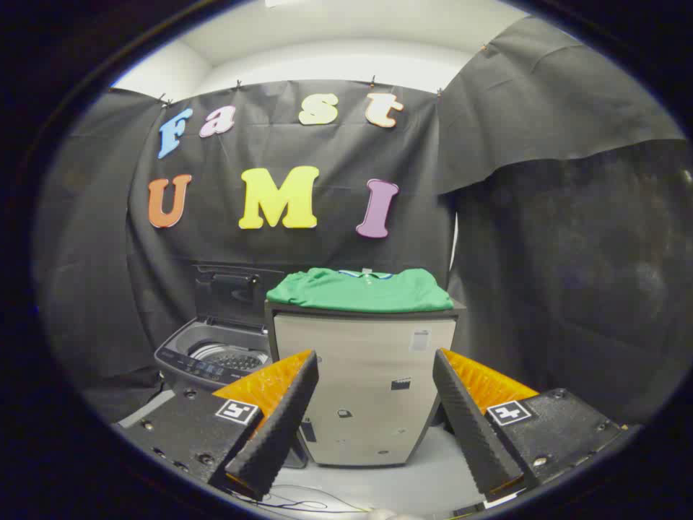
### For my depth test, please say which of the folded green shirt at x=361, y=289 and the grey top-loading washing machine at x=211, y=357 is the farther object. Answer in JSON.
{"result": "grey top-loading washing machine"}

